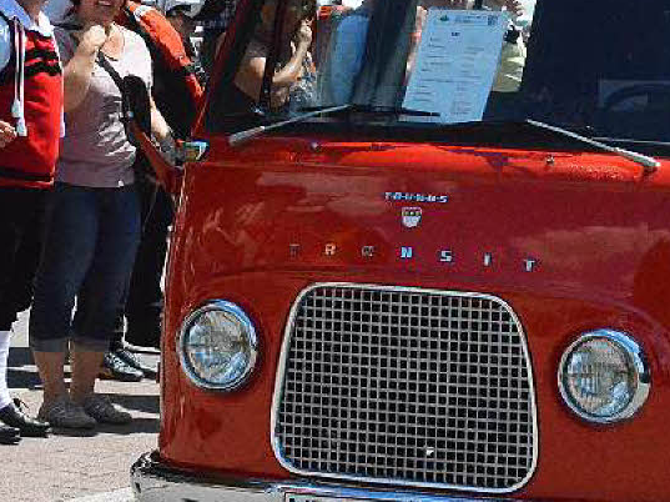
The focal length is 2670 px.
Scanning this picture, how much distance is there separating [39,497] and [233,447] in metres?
2.56

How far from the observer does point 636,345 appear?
6808 mm

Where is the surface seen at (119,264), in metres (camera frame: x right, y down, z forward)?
(-0.89, 0.05, 11.05)

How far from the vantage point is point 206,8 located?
491 inches

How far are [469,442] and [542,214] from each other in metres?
0.62

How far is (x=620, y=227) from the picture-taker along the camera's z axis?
688 centimetres

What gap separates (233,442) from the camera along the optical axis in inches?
285

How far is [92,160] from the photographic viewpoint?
35.4ft

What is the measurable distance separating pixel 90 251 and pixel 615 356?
4416 millimetres

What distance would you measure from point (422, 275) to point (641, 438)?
71 cm

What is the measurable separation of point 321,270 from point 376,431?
45 centimetres

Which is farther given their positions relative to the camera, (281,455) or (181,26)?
(181,26)

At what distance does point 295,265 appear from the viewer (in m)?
7.13

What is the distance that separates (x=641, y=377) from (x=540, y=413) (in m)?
0.28

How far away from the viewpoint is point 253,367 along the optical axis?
7.18 m

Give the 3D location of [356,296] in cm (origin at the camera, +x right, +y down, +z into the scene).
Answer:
(6, 12, 704)

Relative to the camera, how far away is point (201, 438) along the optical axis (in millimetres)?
7302

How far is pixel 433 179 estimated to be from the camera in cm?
706

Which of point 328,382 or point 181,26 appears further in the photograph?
point 181,26

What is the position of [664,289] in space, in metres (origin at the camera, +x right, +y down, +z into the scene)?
(0.84, 0.10, 6.82)

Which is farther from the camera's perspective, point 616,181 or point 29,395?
point 29,395
